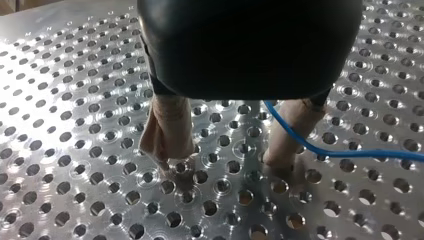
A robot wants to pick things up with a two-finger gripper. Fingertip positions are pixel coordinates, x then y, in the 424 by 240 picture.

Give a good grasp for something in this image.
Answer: [[298, 140], [330, 174]]

